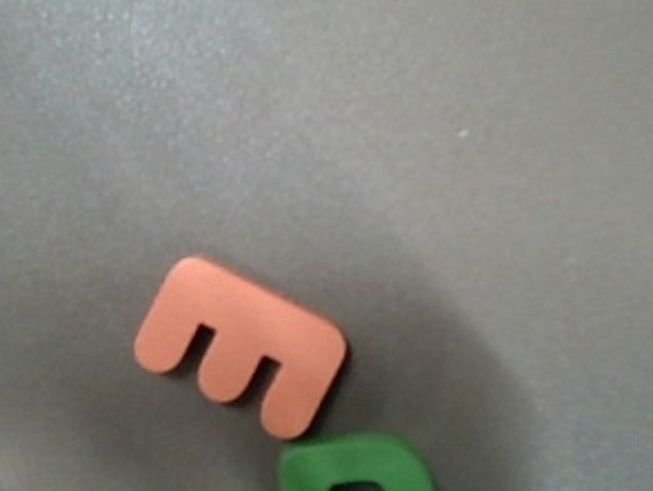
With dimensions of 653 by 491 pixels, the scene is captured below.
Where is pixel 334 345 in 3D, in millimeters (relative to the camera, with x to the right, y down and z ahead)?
(1, 16, 141)

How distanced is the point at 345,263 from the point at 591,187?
44mm

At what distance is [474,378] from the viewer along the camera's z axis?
150mm

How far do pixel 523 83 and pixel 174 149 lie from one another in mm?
60

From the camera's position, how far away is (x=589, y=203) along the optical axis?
149 millimetres

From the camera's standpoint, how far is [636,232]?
0.491 feet

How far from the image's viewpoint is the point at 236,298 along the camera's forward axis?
5.52 inches

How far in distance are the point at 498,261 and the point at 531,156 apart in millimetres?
19

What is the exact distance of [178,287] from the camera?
140 millimetres

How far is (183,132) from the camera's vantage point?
0.14 m

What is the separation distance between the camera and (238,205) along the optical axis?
0.15 m

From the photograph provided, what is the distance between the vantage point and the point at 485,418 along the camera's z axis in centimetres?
15.0

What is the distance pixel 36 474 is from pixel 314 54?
0.09 m

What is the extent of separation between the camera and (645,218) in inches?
5.90

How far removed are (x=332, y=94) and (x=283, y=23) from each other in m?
0.01

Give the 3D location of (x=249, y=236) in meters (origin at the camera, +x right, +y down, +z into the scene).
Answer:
(-0.013, -0.002, 0.146)

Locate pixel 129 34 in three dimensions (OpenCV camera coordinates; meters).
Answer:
(-0.033, -0.036, 0.144)

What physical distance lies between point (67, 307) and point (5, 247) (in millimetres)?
15
